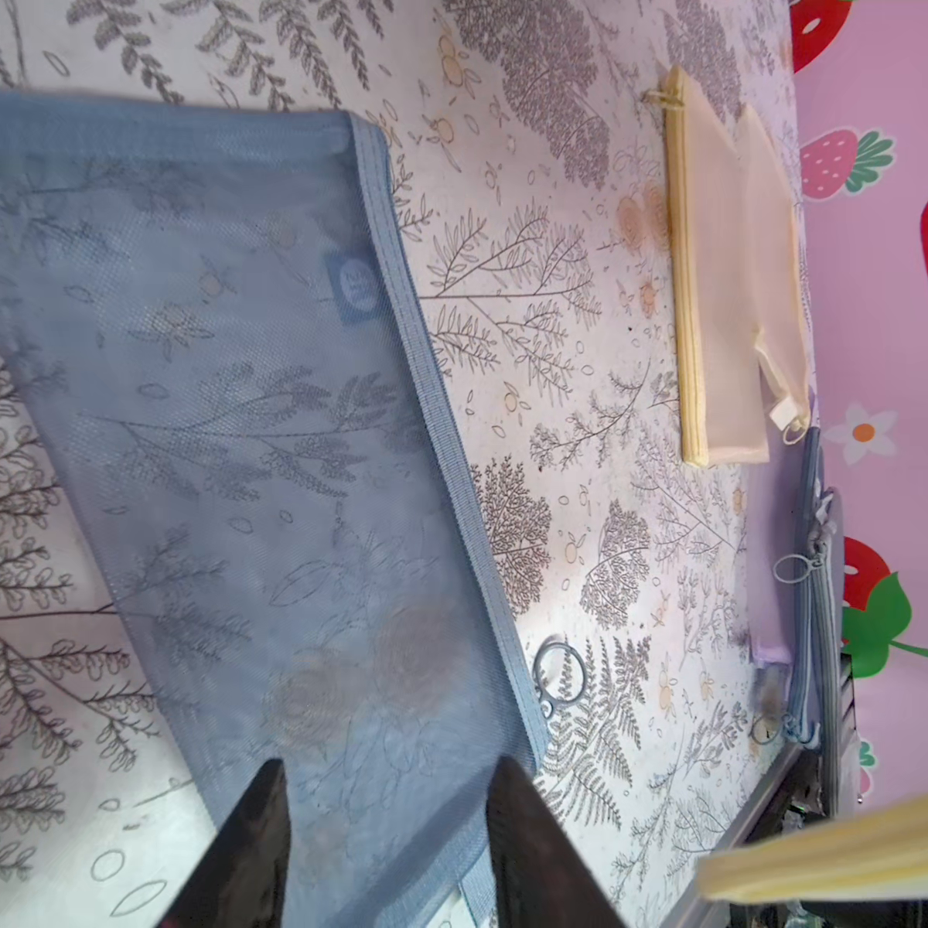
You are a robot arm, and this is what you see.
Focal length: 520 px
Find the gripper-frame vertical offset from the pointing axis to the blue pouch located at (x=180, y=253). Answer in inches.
Up: 3.0 inches.
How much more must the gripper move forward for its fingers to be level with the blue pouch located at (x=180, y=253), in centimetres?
Approximately 7.7 centimetres.
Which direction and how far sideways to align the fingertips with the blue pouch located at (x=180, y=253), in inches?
Left: 2.1 inches.
